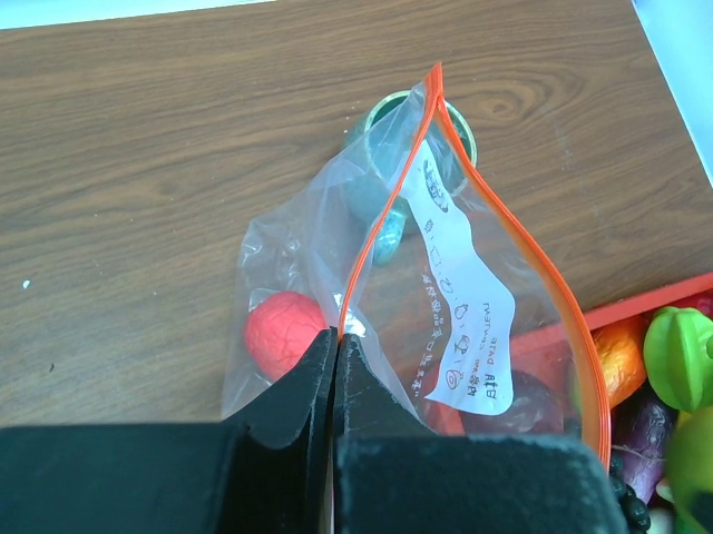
Judging by eye, pixel (33, 317) is 31 centimetres from the camera.
The distance between the lens and pixel (519, 210) is 44 centimetres.
The camera sees pixel (527, 128) at a depth of 47 centimetres.
The image puts pixel (670, 57) at a depth of 56 centimetres.
The estimated depth of pixel (675, 196) from the camera is 51 centimetres.
distance from pixel (670, 57) to pixel (33, 317) is roughly 76 centimetres
